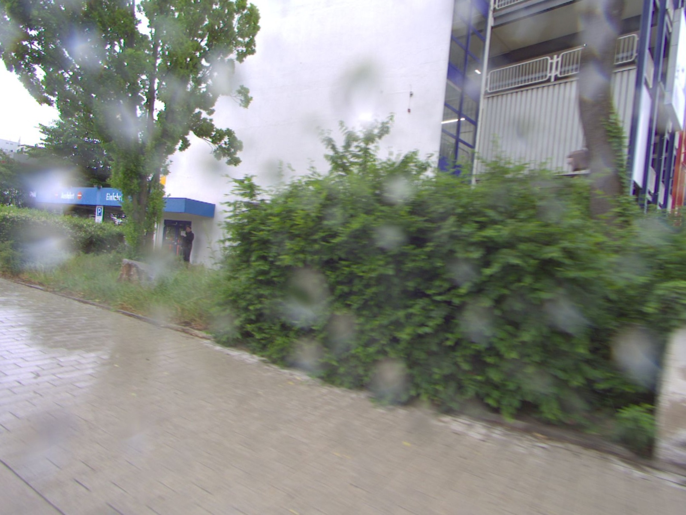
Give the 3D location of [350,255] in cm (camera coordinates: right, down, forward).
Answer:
(10, -2, 501)

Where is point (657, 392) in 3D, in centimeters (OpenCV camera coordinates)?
(280, 115, 365)

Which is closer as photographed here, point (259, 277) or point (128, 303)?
point (259, 277)

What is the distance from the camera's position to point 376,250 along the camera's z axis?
185 inches

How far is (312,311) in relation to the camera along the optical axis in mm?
5037

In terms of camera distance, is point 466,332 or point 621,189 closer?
point 466,332

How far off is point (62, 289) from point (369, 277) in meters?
7.52

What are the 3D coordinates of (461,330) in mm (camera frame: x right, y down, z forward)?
(1156, 681, 4055)

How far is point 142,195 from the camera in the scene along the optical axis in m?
11.9

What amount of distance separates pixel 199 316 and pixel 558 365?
5300 millimetres

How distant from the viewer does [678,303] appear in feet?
10.9

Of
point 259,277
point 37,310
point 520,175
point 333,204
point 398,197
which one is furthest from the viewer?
point 37,310

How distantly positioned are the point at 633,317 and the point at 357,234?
3672 mm

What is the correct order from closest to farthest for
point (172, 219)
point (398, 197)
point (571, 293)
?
point (571, 293) → point (398, 197) → point (172, 219)

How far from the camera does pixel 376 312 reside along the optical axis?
4.63 metres

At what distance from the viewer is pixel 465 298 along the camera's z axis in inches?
161

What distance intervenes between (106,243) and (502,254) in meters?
16.6

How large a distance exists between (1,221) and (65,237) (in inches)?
75.9

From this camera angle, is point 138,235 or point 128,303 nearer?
point 128,303

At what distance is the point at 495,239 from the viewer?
397cm

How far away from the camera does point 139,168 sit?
454 inches

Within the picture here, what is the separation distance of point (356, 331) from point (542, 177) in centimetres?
254

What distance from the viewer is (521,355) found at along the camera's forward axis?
13.0 feet
